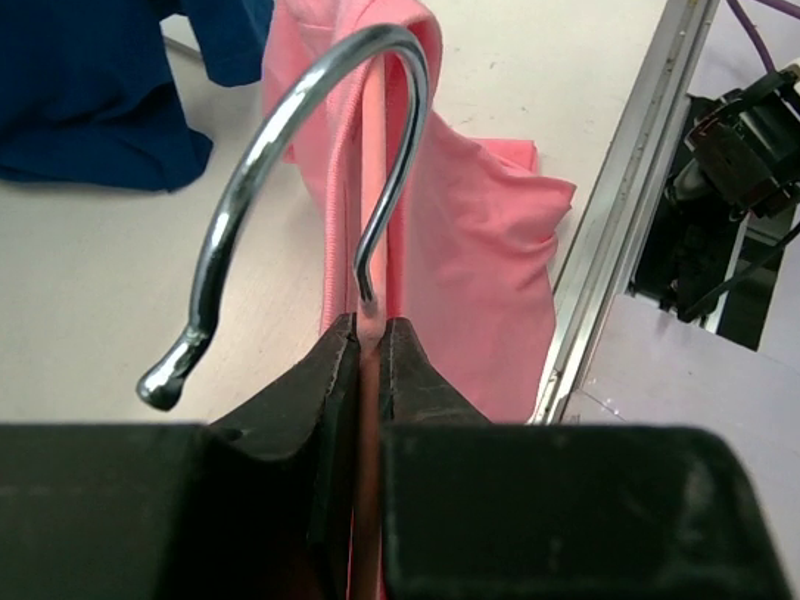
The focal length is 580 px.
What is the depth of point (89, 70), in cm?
42.5
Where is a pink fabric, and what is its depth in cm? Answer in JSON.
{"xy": [470, 232], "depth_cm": 43.3}
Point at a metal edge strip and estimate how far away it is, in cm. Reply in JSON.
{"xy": [581, 291], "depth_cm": 48.9}
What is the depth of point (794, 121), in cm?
36.3
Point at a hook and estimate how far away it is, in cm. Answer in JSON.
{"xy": [313, 81], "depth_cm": 9.3}
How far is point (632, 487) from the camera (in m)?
0.032
